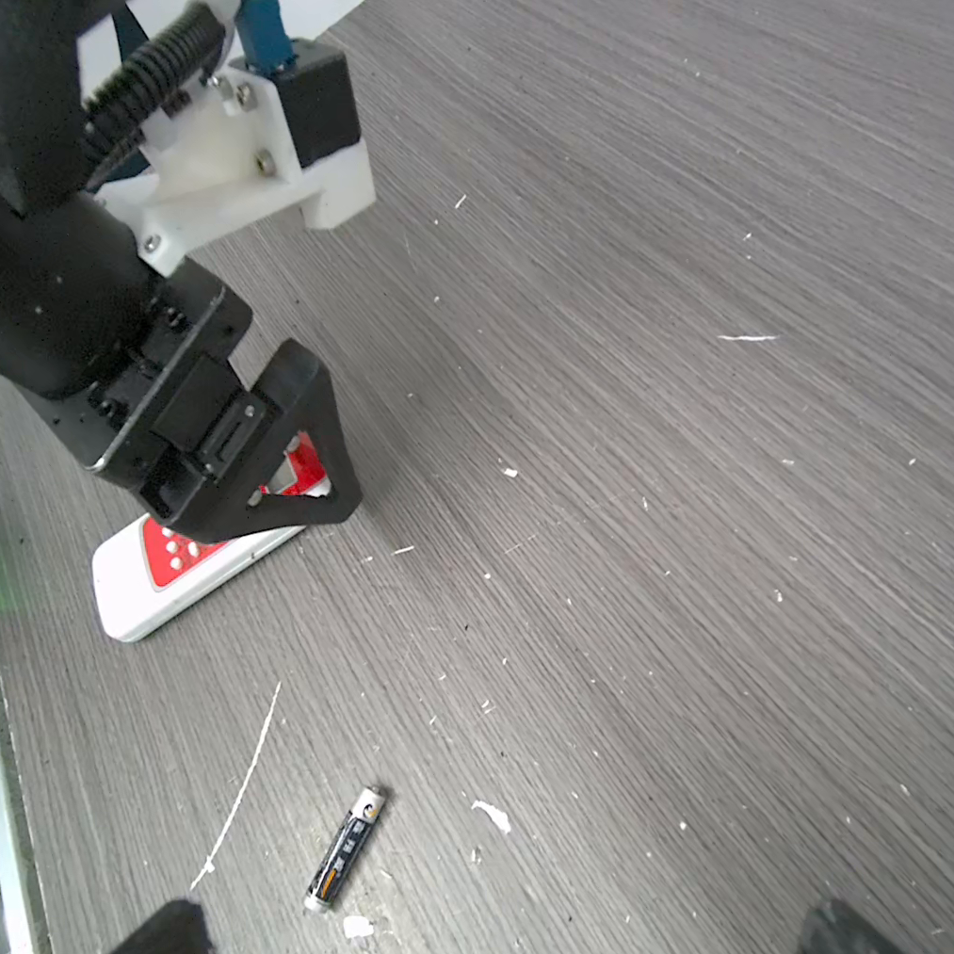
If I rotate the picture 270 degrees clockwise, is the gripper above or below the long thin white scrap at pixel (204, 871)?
above
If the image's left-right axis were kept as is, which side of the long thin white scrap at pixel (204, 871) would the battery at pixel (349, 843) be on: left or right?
right
